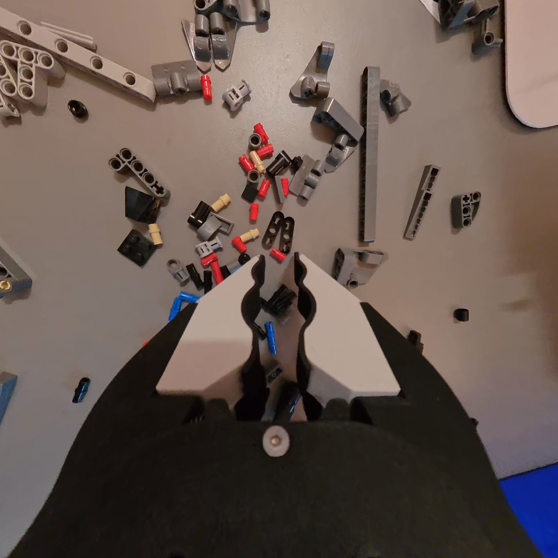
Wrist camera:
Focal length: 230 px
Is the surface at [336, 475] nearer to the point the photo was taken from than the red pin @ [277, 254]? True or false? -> True
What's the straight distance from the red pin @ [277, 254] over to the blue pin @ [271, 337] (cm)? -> About 5.7cm
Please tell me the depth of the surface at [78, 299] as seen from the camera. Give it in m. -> About 0.145m
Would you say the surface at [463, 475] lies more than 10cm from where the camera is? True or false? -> False
